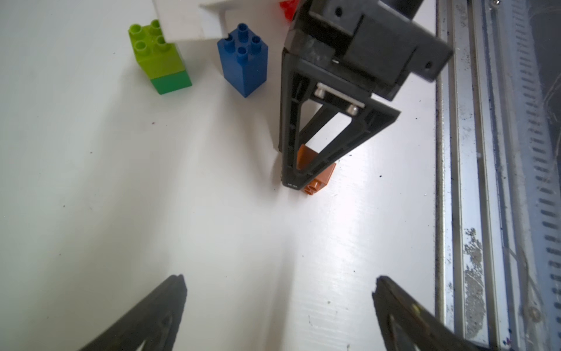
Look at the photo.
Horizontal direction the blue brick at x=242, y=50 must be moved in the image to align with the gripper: right.
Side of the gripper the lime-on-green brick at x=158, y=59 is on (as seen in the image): left
